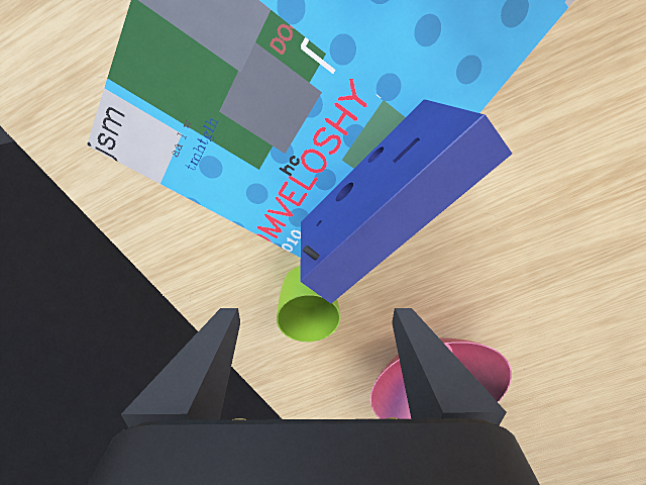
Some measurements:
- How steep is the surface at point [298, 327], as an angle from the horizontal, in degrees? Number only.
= 89
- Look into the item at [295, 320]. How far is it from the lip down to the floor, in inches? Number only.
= 1.4
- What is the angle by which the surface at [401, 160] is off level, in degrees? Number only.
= 87
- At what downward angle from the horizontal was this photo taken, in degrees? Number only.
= 60
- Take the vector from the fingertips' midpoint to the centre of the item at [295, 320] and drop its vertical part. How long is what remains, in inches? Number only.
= 3.1
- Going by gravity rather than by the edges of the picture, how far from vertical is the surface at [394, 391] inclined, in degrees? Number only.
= 46
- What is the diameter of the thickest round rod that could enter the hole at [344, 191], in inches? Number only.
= 0.6
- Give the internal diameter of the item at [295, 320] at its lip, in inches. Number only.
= 1.8
